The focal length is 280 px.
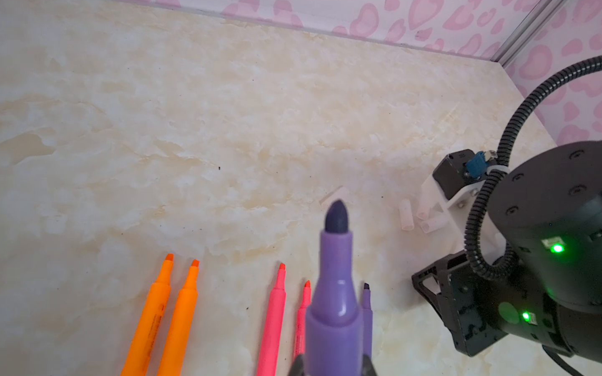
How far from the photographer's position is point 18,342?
0.686 ft

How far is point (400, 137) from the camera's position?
1.398ft

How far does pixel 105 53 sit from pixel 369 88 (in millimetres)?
353

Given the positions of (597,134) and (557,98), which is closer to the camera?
(597,134)

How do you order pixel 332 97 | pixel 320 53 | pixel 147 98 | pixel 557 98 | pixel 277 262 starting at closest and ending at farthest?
1. pixel 277 262
2. pixel 147 98
3. pixel 332 97
4. pixel 320 53
5. pixel 557 98

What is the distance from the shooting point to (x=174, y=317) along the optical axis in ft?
0.74

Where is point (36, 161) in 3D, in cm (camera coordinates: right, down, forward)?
(-23.2, -2.0, 27.8)

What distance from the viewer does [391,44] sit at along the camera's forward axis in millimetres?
598

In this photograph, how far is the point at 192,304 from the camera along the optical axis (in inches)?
9.30

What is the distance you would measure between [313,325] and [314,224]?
0.25 meters

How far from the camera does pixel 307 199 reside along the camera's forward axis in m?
0.33

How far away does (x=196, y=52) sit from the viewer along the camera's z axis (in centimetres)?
40.1

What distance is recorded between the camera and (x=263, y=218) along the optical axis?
0.990 feet

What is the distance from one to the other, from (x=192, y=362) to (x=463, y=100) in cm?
58.8

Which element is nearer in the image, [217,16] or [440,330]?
[440,330]

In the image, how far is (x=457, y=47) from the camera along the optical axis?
0.65 m

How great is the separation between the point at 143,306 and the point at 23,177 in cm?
15.0

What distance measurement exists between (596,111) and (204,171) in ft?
2.49

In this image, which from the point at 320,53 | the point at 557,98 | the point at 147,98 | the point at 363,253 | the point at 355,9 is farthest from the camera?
the point at 557,98

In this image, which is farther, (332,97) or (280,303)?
(332,97)

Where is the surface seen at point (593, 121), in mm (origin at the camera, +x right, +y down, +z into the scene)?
(614, -131, 536)

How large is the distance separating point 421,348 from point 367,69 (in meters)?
0.41

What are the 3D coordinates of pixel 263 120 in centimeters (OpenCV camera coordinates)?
(-4.5, -7.8, 37.2)
